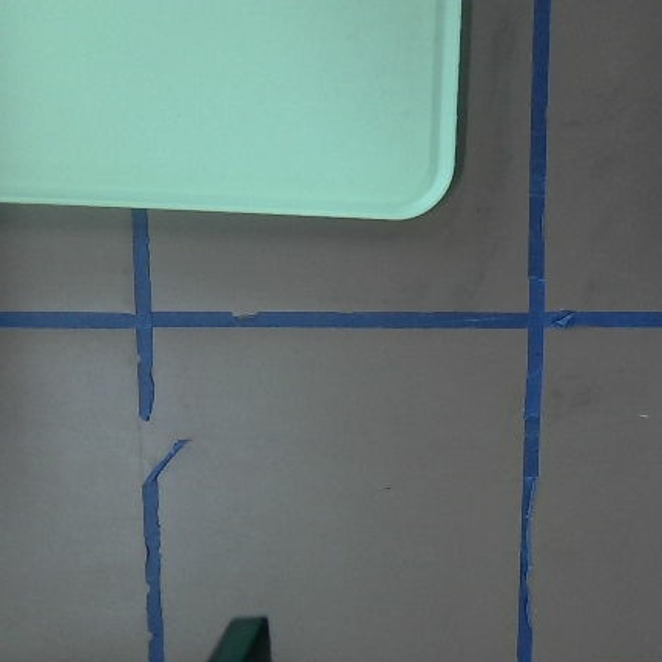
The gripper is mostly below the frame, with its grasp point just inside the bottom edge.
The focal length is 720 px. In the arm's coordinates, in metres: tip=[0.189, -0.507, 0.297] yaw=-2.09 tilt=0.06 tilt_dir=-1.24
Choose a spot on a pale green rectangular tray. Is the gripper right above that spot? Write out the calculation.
Pale green rectangular tray: pixel (264, 107)
Spot straight below the gripper: (435, 433)
Offset right in the image ≈ -0.099 m
Offset up in the image ≈ 0.201 m
Image right, in the arm's axes = (cos(yaw), sin(yaw)) = (cos(-2.09), sin(-2.09)) = (-0.496, -0.868)
Image up, in the arm's axes = (-sin(yaw), cos(yaw)) = (0.868, -0.496)
Move = offset right · image right + offset up · image up = -0.099 · (-0.496, -0.868) + 0.201 · (0.868, -0.496) = (0.224, -0.014) m
Goal = tip + move = (0.189, -0.507) + (0.224, -0.014) = (0.413, -0.521) m
Distance to move = √(0.224² + (-0.014)²) = 0.224 m
Lined up (within 0.02 m)? 0.224 ≥ 0.02, so no
